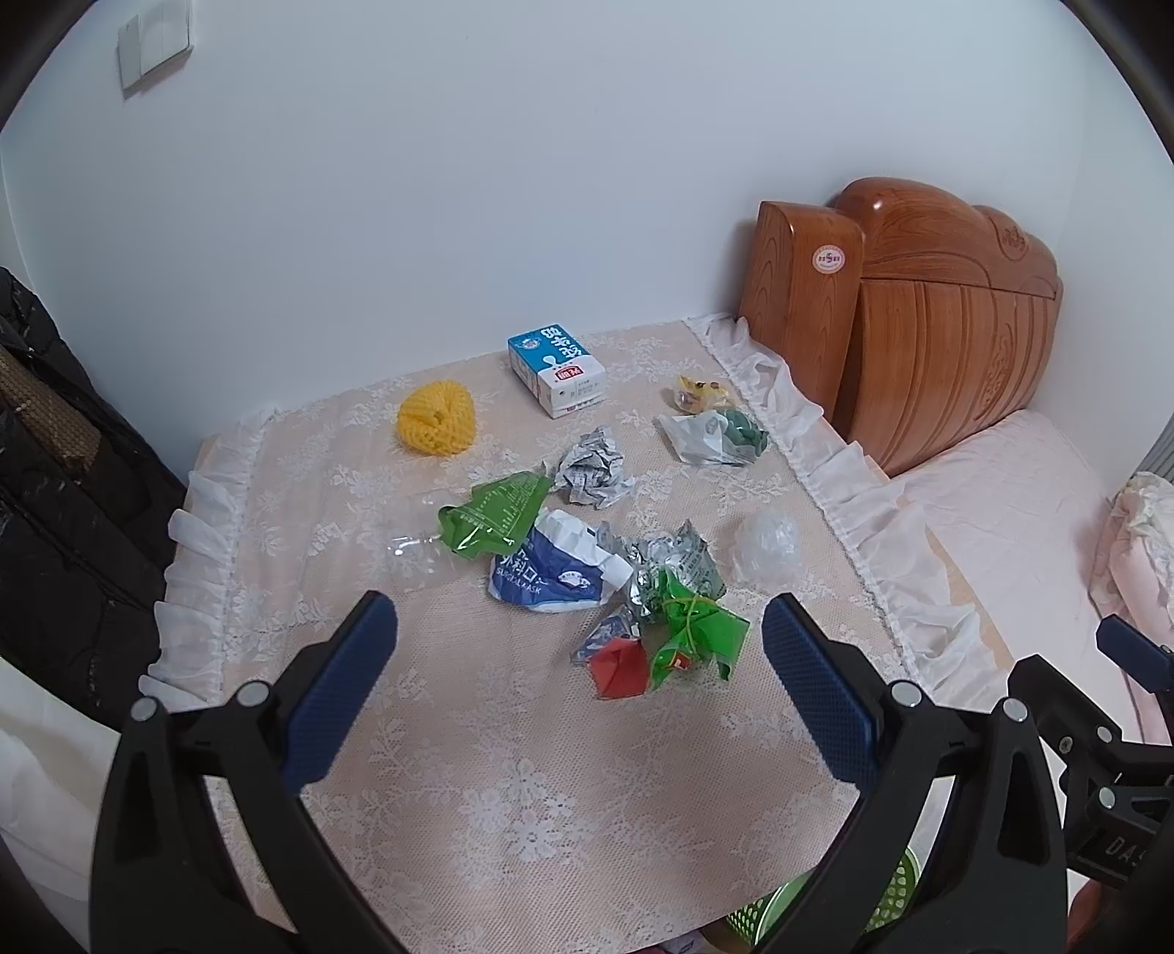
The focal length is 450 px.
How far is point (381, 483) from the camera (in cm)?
39.9
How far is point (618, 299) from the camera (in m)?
0.53
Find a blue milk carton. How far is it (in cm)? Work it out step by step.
Pixel: (560, 372)
Edges: (529, 389), (583, 347)
Size in the image = sqrt((583 - 529)^2 + (389 - 347)^2) = 68 px
Actual size ≈ 7.2 cm
Distance from the camera = focal length * actual size / size in the image = 450 * 7.2 / 68 = 47.6 cm
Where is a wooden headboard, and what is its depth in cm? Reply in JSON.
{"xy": [910, 306], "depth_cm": 51.4}
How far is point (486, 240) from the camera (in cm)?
42.2
